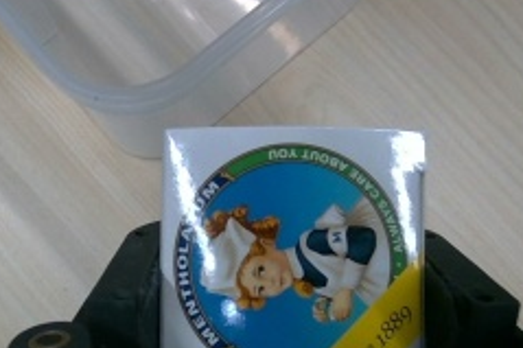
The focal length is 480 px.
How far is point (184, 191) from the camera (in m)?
0.084
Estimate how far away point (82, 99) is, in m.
0.151
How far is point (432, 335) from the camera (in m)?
0.081
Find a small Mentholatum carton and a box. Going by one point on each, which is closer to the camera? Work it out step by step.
Small Mentholatum carton: pixel (294, 226), depth ≈ 8.3 cm
Box: pixel (158, 40), depth ≈ 25.9 cm
Depths: 8.3 < 25.9
Closer to the camera: small Mentholatum carton
